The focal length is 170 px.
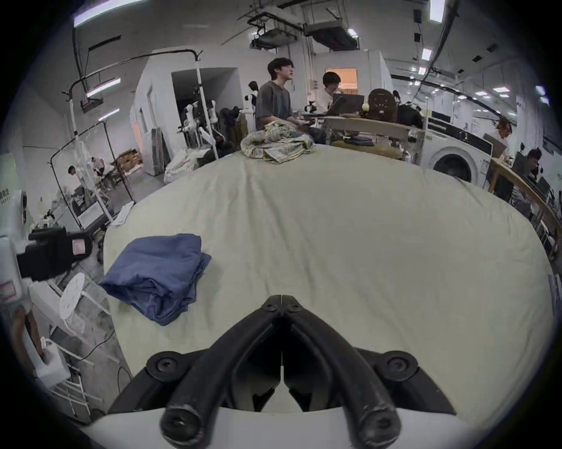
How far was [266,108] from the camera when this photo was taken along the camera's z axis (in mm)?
1229

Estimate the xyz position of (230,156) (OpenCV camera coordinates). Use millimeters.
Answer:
(-269, -366, 821)

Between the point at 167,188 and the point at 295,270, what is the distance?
66.1cm

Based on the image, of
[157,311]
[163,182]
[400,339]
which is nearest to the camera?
[400,339]

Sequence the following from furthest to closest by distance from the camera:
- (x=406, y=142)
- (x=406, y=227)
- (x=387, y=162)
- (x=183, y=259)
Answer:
(x=406, y=142)
(x=387, y=162)
(x=406, y=227)
(x=183, y=259)

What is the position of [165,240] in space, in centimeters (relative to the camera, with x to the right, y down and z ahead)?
(-21.0, 2.8, 25.4)

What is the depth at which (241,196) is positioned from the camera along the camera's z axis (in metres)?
0.447

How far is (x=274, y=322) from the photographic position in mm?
78

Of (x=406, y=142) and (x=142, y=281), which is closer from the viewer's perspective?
(x=142, y=281)

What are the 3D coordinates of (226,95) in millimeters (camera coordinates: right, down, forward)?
(-1633, -3872, 3839)

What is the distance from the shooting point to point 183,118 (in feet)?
9.548

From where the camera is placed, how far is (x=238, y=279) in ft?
0.805

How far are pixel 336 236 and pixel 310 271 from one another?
3.64 inches

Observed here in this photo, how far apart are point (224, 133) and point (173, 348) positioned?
16.094 feet

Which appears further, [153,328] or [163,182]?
[163,182]

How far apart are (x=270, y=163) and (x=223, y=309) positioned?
57.9 centimetres

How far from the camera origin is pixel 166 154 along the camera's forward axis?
3166mm

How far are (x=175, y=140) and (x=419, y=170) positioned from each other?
4167 millimetres

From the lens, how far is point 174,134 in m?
2.868

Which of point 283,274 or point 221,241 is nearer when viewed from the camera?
point 283,274

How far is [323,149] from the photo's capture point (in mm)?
801

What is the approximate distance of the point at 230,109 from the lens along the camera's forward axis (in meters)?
4.040

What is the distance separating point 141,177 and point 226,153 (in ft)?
11.291
